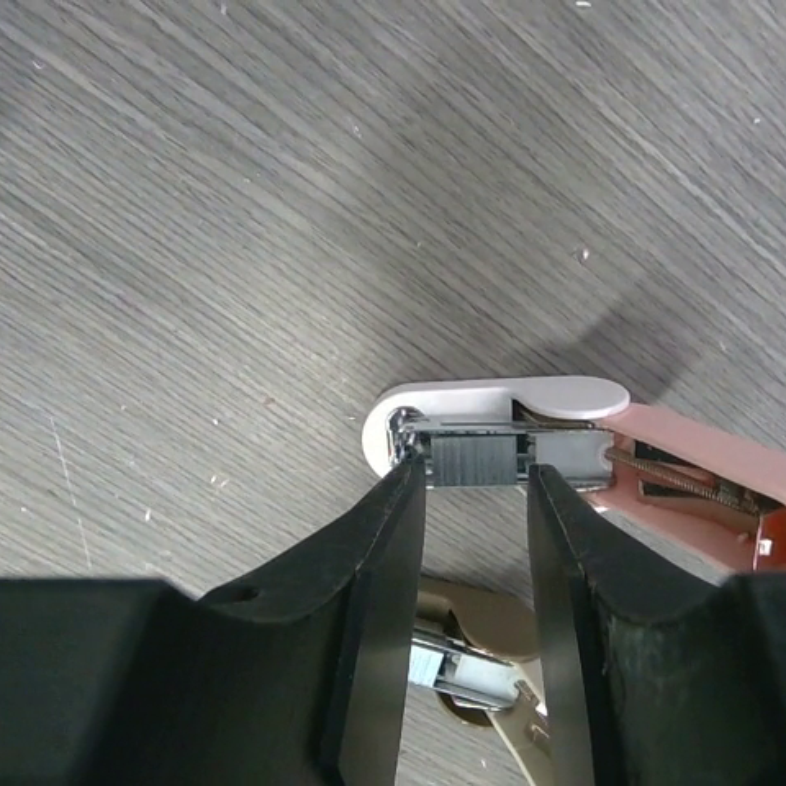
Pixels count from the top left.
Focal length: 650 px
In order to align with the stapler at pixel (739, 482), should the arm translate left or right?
Right
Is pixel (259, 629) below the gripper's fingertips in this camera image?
Yes
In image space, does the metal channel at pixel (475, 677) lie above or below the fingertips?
Below
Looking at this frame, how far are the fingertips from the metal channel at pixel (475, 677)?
0.063 m
